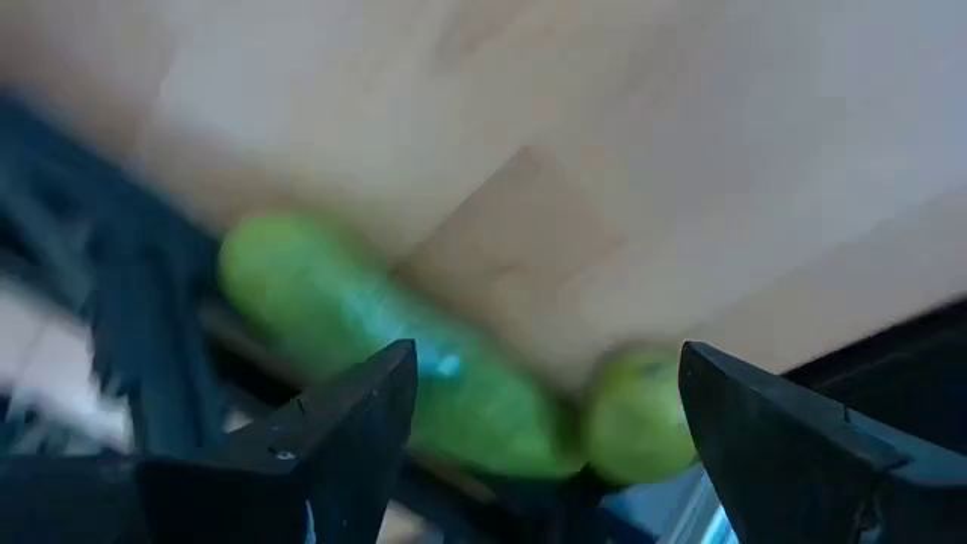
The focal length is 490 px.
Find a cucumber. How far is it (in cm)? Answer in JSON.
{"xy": [313, 292], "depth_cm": 16.2}
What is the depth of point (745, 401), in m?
0.080
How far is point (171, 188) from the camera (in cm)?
18.3
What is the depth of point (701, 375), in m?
0.093
